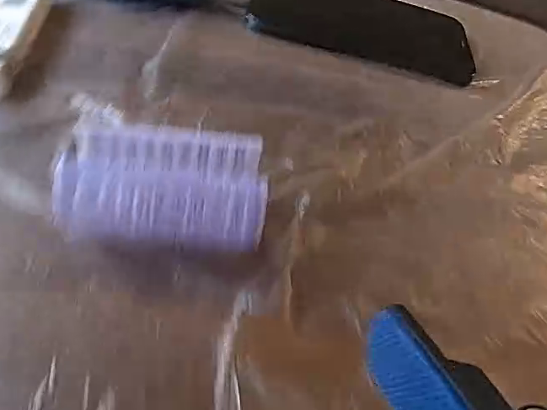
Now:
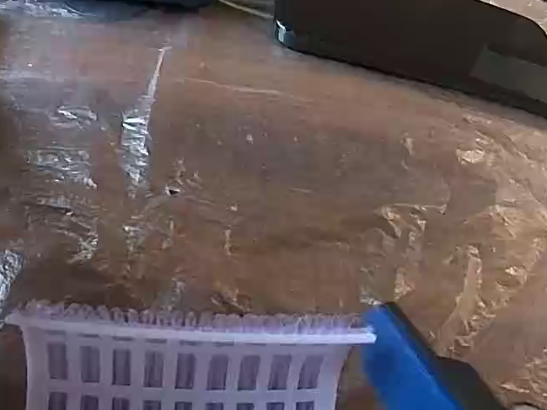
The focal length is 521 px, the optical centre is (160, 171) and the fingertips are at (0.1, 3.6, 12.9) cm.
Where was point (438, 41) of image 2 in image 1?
[367, 29]
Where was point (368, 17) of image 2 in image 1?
[315, 11]
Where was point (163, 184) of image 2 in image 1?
[163, 99]
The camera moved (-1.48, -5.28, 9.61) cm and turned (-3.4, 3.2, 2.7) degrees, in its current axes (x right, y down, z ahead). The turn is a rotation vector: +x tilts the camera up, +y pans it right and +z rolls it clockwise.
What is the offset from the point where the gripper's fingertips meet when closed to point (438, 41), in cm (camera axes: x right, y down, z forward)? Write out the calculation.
Match in image 1: (367, 29)
Lens distortion: too large to triangulate
Estimated depth ~ 19.0 cm
Right of the camera ~ 11.6 cm
Down from the camera ~ -5.4 cm
Offset = (right, down, depth) - fingertips = (11.6, -5.4, 19.0) - (0.1, 3.6, 12.9) = (11.5, -9.0, 6.1) cm
Between the fingers? no
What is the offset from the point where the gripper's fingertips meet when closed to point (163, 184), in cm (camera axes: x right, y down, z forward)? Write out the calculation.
Match in image 1: (163, 99)
Lens distortion: small
Without the rotation = (163, 99) rotated by (3.4, -3.2, -2.7) degrees = (130, 68)
Shift in y = 68 - 184 = -116 px
Pixels from centre = 68 - 171 = -103 px
Depth = (focal length * move down - pixels from centre * move ahead) / shift = (521 * (-5.28) - (-103) * 9.61) / (-116) = (-2750.88 - (-989.83)) / (-116) = -1761.05 / (-116) = 15.2 cm
Right of the camera = (x - centre x) * depth / focal length = (163 - 160) * 15.2 / 521 = 0.1 cm
Down from the camera = (y - centre y) * depth / focal length = (184 - 171) * 15.2 / 521 = 0.4 cm
Offset = (right, down, depth) - fingertips = (0.1, 0.4, 15.2) - (0.1, 3.6, 12.9) = (0.0, -3.2, 2.3) cm
Between the fingers? no
